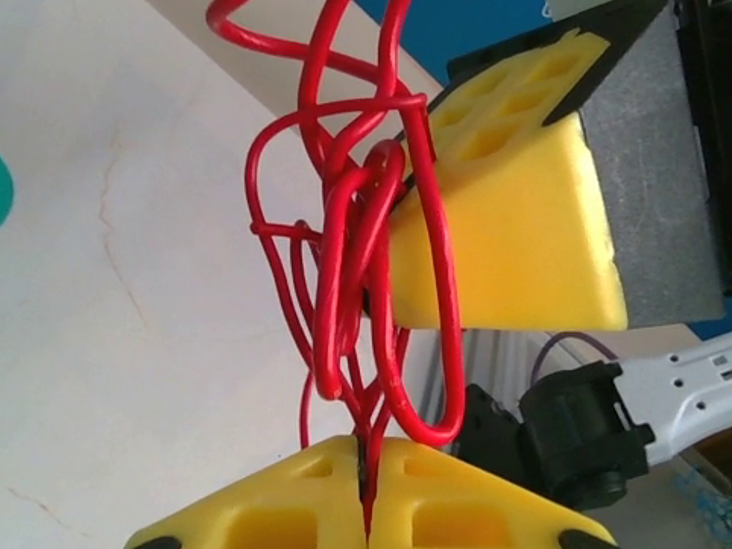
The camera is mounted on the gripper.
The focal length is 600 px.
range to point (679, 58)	102 mm
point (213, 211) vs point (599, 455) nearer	point (599, 455)
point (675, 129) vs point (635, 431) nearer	point (675, 129)
